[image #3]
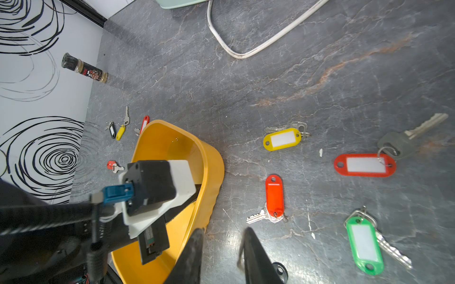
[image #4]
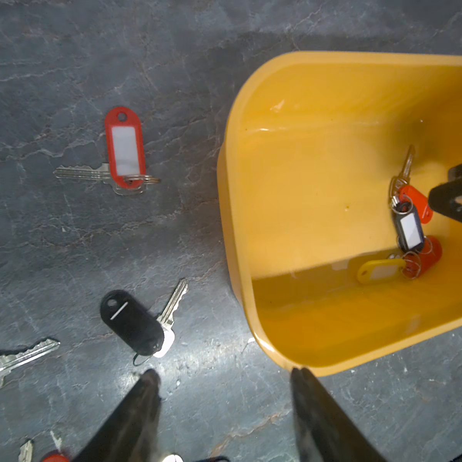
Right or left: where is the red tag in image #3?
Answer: Right.
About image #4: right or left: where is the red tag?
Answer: Left.
